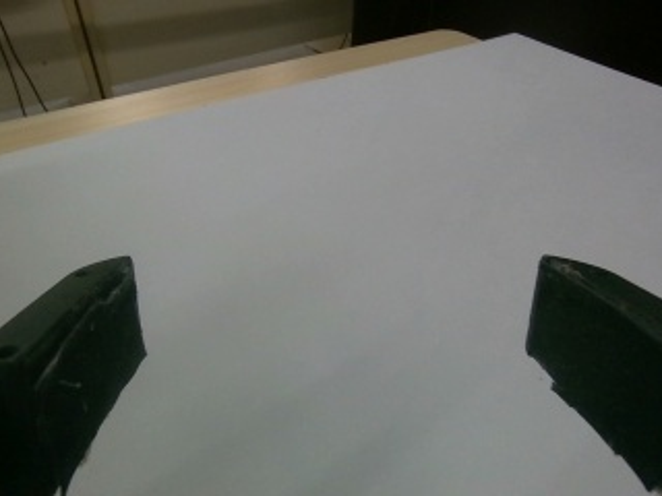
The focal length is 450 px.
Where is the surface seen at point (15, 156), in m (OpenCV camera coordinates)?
(-0.230, -0.067, 0.306)

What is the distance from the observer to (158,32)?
1377 mm

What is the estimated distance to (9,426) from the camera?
0.058 meters

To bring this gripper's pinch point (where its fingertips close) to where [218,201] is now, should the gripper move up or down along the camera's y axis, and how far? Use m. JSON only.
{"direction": "up", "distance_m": 0.038}

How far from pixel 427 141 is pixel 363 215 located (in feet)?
0.364

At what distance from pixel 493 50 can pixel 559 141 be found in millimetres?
192

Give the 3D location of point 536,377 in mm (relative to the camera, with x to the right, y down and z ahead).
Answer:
(92, 58, 211)

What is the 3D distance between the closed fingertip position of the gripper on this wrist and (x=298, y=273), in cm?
13.2

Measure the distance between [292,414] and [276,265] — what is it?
87 mm

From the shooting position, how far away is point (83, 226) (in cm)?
25.9

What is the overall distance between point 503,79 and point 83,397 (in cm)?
47.7

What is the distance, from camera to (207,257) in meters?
0.248

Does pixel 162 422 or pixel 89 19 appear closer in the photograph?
pixel 162 422

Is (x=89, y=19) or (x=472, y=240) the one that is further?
(x=89, y=19)

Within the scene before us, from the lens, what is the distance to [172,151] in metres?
0.323

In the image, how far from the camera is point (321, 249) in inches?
10.24

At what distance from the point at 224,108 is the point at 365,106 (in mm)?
122

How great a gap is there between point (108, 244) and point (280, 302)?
10.8cm

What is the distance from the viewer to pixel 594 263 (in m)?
0.270

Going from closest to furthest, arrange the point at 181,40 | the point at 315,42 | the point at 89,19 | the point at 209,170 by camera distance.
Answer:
the point at 209,170 < the point at 89,19 < the point at 181,40 < the point at 315,42

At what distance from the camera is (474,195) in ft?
1.014

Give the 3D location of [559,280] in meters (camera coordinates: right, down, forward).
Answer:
(0.043, 0.006, 0.089)

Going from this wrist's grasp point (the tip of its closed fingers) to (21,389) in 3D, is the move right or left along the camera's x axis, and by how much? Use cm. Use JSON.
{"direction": "left", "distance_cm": 4.1}

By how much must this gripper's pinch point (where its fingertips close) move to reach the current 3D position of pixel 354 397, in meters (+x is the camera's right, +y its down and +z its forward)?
(0.011, 0.057, 0.081)

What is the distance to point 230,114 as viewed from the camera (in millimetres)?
370

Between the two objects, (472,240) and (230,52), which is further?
(230,52)

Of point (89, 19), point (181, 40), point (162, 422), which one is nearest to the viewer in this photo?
point (162, 422)
